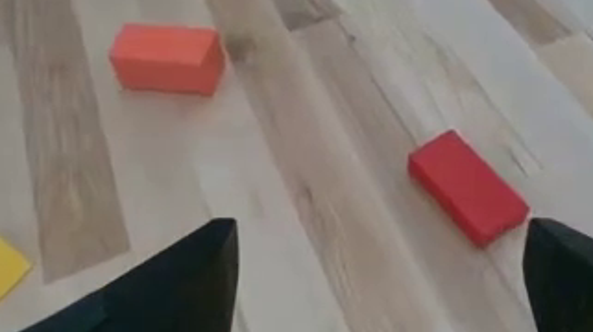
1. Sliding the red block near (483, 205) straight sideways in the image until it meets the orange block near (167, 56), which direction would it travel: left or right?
left
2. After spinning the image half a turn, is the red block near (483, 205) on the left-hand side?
yes
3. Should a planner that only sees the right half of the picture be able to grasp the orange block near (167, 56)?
no
